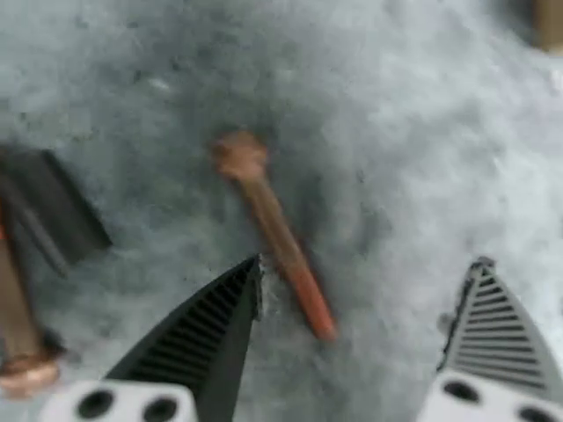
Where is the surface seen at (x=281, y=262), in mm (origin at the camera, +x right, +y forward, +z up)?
(0, 130, -16)

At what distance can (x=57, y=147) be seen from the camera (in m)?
0.120

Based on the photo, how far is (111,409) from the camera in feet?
0.231

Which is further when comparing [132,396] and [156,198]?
[156,198]

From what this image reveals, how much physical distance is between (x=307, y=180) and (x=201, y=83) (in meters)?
0.046

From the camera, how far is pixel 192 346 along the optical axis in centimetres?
9.1

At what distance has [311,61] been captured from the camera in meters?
0.131

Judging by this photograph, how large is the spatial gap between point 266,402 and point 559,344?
11.5cm

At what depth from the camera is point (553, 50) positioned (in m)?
0.143

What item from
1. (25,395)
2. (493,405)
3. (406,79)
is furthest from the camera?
(406,79)

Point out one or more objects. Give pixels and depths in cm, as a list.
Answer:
- loose dark sleeve (48, 211): 11.0 cm
- copper bolt (273, 233): 12.7 cm

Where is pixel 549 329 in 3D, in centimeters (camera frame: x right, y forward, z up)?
(10.4, 15.3, -4.5)

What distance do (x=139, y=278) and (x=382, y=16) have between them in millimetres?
118

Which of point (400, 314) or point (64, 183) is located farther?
point (400, 314)

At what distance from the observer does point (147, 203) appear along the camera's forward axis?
0.126 metres

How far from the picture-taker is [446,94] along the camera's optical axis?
0.139 meters

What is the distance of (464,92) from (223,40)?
0.085 m

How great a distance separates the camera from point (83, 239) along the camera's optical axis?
0.366 ft
